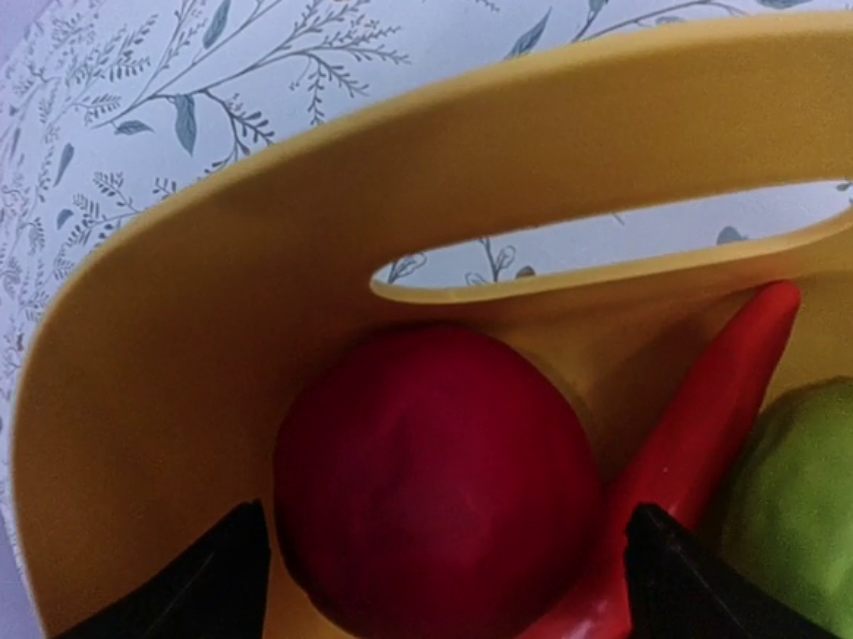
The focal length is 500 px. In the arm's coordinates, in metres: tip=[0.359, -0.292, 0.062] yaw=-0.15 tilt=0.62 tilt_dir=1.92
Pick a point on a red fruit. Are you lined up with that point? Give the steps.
Red fruit: pixel (438, 500)
Going straight down, the gripper lands at: (447, 533)
Gap right in the picture ≈ 0.004 m
Gap up in the picture ≈ 0.013 m
Picture right, in the arm's axes = (cos(yaw), sin(yaw)) = (cos(-0.15), sin(-0.15)) = (0.989, -0.149)
Picture up, in the arm's axes = (-sin(yaw), cos(yaw)) = (0.149, 0.989)
Move = gap right * picture right + gap up * picture up = 0.004 * (0.989, -0.149) + 0.013 * (0.149, 0.989) = (0.006, 0.012) m
Goal = tip + move = (0.359, -0.292) + (0.006, 0.012) = (0.365, -0.280) m
Length of the move = sqrt(0.006^2 + 0.012^2) = 0.013 m
Lined up (within 0.02 m)? 0.013 < 0.02, so yes
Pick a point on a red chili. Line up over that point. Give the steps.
Red chili: pixel (676, 471)
Going straight down, the gripper lands at: (447, 533)
Gap right in the picture ≈ 0.048 m
Gap up in the picture ≈ 0.008 m
Picture right, in the arm's axes = (cos(yaw), sin(yaw)) = (cos(-0.15), sin(-0.15)) = (0.989, -0.149)
Picture up, in the arm's axes = (-sin(yaw), cos(yaw)) = (0.149, 0.989)
Move = gap right * picture right + gap up * picture up = 0.048 * (0.989, -0.149) + 0.008 * (0.149, 0.989) = (0.049, 0.001) m
Goal = tip + move = (0.359, -0.292) + (0.049, 0.001) = (0.408, -0.291) m
Length of the move = sqrt(0.049^2 + 0.001^2) = 0.049 m
Lined up already (within 0.02 m)? 0.049 >= 0.02, so no
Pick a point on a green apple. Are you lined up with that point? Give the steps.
Green apple: pixel (822, 496)
Going straight down, the gripper lands at: (447, 533)
Gap right in the picture ≈ 0.074 m
Gap up in the picture ≈ 0.009 m
Picture right, in the arm's axes = (cos(yaw), sin(yaw)) = (cos(-0.15), sin(-0.15)) = (0.989, -0.149)
Picture up, in the arm's axes = (-sin(yaw), cos(yaw)) = (0.149, 0.989)
Move = gap right * picture right + gap up * picture up = 0.074 * (0.989, -0.149) + 0.009 * (0.149, 0.989) = (0.075, -0.002) m
Goal = tip + move = (0.359, -0.292) + (0.075, -0.002) = (0.434, -0.294) m
Length of the move = sqrt(0.075^2 + (-0.002)^2) = 0.075 m
Lined up (within 0.02 m)? 0.075 >= 0.02, so no
